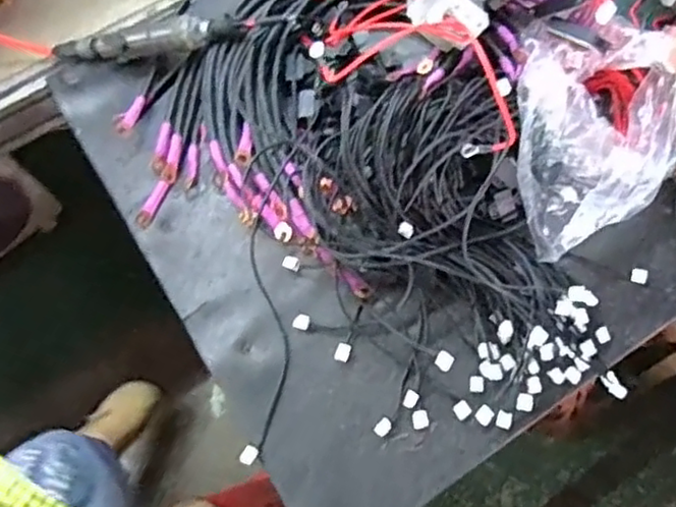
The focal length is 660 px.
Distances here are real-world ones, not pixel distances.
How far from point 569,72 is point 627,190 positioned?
14.6 centimetres

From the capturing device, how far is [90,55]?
0.921 meters

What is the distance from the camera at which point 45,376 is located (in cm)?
169.5

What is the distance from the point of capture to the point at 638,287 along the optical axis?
0.704 metres

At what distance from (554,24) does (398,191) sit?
0.966ft

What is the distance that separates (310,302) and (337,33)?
0.344m

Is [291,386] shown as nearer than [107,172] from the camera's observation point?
Yes

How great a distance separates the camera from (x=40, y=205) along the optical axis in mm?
1743

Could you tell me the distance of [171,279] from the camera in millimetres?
793

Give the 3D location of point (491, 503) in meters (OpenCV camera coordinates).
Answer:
(0.315, 0.510, 1.342)

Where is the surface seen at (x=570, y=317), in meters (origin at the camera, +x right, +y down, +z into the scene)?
(0.249, 0.068, 0.688)

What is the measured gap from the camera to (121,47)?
0.876m

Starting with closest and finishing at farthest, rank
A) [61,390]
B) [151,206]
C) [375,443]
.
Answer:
[375,443], [151,206], [61,390]

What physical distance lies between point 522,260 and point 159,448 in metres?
1.107

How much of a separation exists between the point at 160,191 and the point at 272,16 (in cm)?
25.7

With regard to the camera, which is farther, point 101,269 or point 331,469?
point 101,269

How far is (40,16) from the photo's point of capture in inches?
39.72

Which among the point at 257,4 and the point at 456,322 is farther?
the point at 257,4

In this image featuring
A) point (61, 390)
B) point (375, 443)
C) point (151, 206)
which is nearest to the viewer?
point (375, 443)

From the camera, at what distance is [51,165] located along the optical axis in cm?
176.3

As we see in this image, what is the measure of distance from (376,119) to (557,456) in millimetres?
968

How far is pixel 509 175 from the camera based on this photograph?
72.5 centimetres

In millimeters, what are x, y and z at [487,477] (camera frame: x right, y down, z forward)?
(308, 460, 1348)
